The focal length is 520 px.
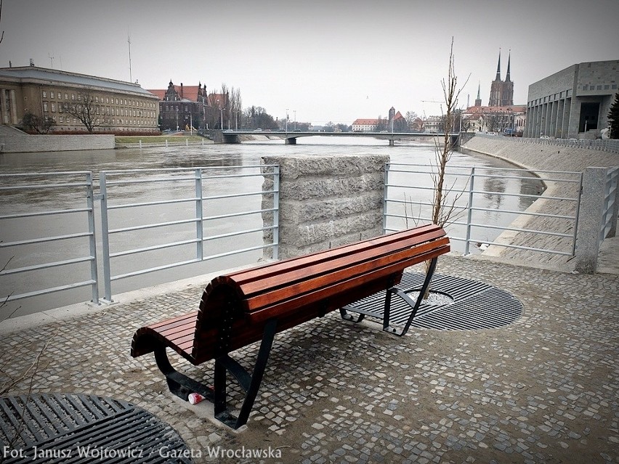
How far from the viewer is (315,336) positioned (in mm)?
4945

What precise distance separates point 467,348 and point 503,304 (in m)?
1.56

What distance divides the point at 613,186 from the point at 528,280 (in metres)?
3.56

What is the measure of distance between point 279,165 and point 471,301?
130 inches

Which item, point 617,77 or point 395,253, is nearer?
point 395,253

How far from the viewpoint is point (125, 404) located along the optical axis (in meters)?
3.59

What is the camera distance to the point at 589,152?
117 feet

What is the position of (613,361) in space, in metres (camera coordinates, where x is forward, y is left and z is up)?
(4.50, -2.62, -1.11)

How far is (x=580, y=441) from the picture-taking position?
3264mm

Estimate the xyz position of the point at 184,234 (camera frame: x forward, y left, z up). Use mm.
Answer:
(13070, 3136, -55)

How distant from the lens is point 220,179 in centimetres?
2962

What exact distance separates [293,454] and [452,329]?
2678mm

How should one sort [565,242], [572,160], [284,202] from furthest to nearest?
[572,160] → [565,242] → [284,202]

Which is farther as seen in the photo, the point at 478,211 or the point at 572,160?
the point at 572,160

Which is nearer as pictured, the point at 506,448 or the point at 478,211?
the point at 506,448

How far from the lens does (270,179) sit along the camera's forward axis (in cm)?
787

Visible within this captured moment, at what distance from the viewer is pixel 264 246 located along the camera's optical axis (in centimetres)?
771

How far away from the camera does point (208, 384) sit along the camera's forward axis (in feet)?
13.0

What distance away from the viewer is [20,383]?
3869 millimetres

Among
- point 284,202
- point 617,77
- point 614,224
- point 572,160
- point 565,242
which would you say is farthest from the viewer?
point 617,77

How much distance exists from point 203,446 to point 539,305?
4.39 meters

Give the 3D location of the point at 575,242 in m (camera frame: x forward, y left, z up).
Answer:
(7.95, -4.04, -0.17)

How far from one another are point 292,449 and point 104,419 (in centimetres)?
126
